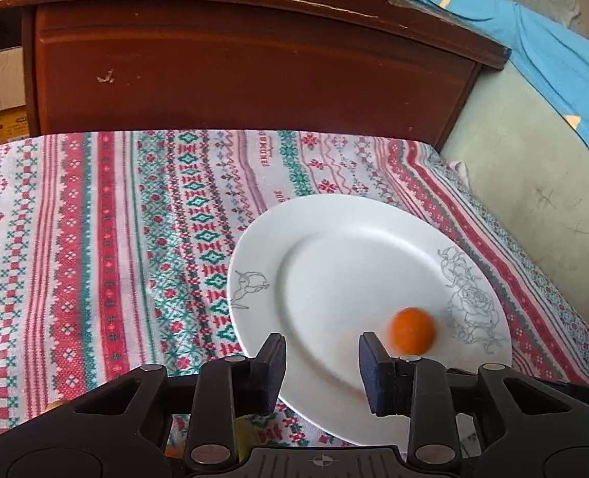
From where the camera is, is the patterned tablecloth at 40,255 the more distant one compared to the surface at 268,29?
no

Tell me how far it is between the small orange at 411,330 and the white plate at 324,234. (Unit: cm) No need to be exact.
10 cm

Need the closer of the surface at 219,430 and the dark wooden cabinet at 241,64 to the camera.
the surface at 219,430

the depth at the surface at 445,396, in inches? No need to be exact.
3 in

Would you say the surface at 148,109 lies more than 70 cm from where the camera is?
no

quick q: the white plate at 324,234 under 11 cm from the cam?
no

